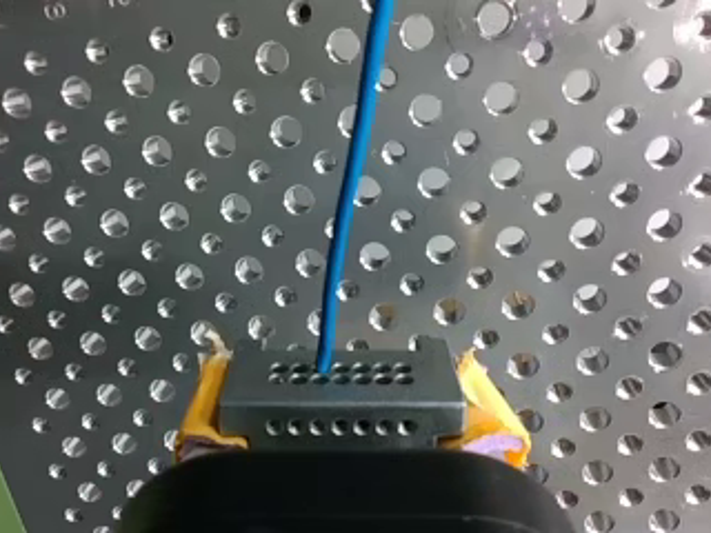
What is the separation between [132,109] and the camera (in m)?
0.195

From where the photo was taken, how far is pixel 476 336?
20.9 centimetres

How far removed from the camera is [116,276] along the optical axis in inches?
8.46

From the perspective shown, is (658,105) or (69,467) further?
(69,467)

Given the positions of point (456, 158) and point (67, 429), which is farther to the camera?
point (67, 429)

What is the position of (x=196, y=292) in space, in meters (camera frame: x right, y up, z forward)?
(-0.051, -0.008, 0.213)

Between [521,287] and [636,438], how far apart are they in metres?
0.064

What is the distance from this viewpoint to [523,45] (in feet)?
0.582

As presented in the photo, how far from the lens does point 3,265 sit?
0.717 ft

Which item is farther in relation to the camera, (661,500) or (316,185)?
(661,500)

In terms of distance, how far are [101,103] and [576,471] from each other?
18.7 cm

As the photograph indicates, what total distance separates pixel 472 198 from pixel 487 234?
0.012 metres

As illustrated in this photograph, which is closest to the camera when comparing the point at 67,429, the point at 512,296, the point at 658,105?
the point at 658,105

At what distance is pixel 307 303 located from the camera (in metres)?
0.210

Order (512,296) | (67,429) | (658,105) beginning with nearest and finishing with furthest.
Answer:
(658,105) → (512,296) → (67,429)

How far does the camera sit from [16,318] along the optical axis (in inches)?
8.85

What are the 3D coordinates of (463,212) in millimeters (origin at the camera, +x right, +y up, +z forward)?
(31, 16, 195)

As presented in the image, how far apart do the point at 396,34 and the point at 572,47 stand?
4.5cm

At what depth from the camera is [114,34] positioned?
18.9 centimetres

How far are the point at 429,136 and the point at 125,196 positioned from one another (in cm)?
9.4

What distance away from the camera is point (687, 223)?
18.8 cm

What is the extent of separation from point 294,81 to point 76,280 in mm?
99

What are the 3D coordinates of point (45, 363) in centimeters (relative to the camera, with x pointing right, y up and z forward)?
(-10.8, -3.4, 23.0)
